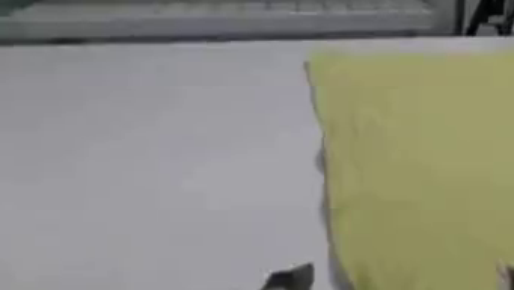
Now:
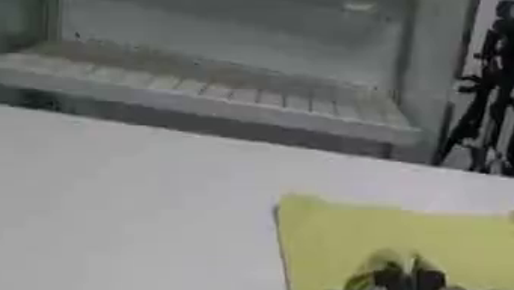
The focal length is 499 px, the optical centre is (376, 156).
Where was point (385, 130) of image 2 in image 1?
[399, 17]
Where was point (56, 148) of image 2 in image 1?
[74, 76]
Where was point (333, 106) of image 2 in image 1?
[347, 3]
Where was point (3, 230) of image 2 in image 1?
[35, 146]
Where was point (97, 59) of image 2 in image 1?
out of view
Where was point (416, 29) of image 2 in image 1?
out of view
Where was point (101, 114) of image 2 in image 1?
hidden
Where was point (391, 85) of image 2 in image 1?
out of view
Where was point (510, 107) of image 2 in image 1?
out of view
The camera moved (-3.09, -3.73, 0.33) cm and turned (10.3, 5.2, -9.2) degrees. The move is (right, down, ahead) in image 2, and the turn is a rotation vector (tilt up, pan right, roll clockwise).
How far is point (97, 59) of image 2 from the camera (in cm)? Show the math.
Same point in image 1: out of view, so can't triangulate
Estimated depth ≈ 111.1 cm
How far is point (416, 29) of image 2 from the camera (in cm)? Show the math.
Same point in image 1: out of view, so can't triangulate
Estimated depth ≈ 125.3 cm
